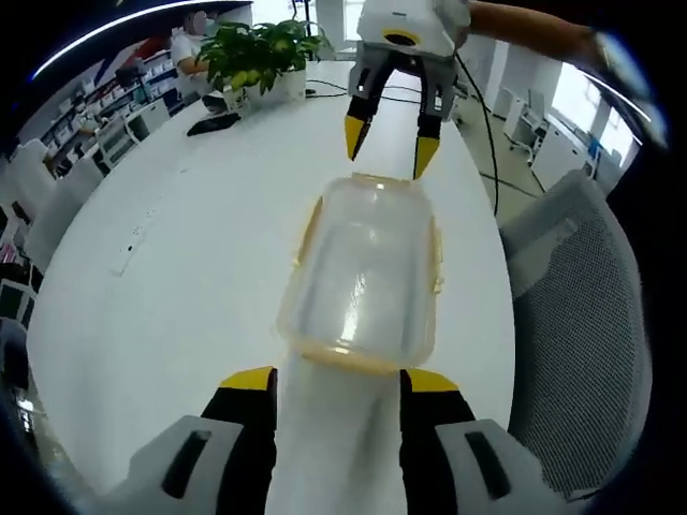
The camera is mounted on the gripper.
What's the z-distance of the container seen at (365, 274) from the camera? ~9.6 in
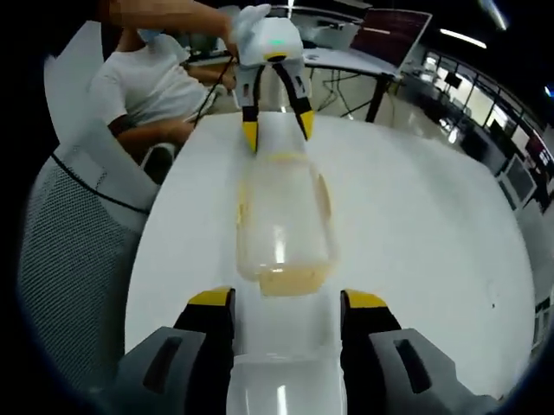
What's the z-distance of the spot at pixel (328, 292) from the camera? ~6.6 in
